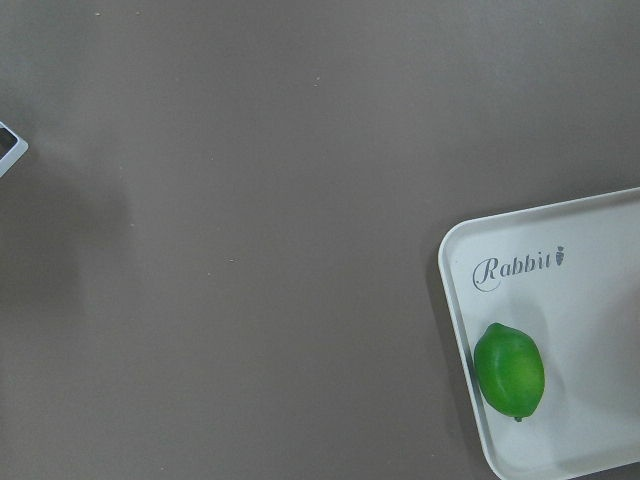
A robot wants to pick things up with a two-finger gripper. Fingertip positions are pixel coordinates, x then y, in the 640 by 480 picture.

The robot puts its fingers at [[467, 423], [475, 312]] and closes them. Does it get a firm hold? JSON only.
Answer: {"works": false, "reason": "slips"}

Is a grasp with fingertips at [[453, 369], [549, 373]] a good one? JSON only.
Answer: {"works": true}

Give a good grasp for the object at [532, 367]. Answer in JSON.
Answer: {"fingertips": [[478, 417], [526, 323]]}

